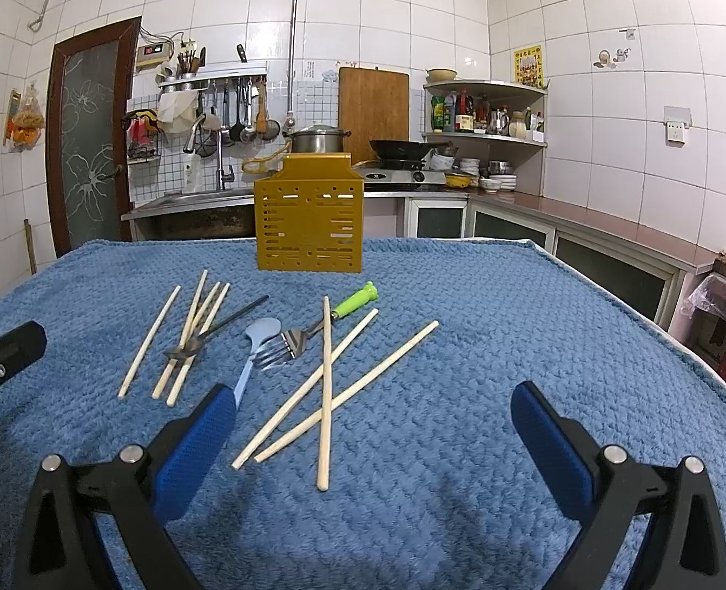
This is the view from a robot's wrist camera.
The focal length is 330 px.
[INFO] measured depth of the spot at pixel [379, 315]: 352 millimeters.
[INFO] measured depth of the spot at pixel [438, 536]: 133 millimeters.
[INFO] measured depth of the spot at pixel [254, 487]: 158 millimeters.
[INFO] measured depth of the spot at pixel [657, 302]: 665 millimeters.
[INFO] measured depth of the spot at pixel [125, 61]: 1140 millimeters.
